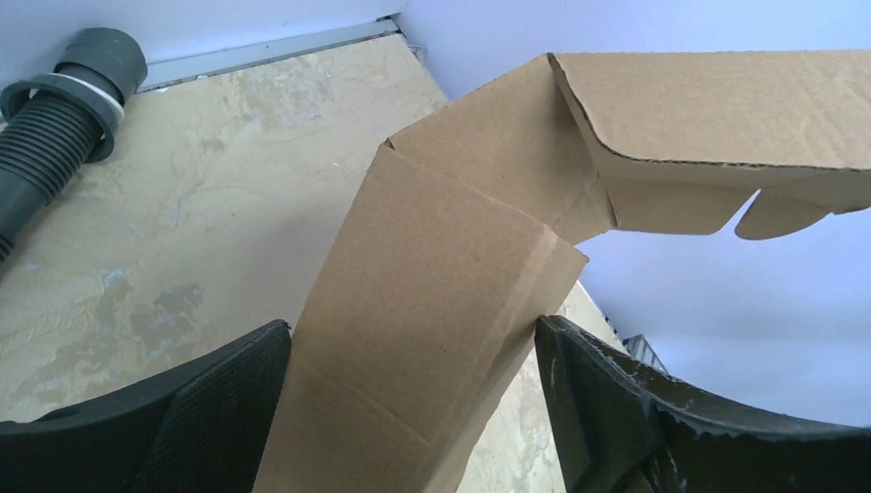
Operator: What is the remaining forward travel for the fingers to reach the cardboard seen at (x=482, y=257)? (in cm)
Robot: About 0.5 centimetres.
Operator: gripper axis vs the cardboard: inside 2 centimetres? Answer yes or no.
Robot: No.
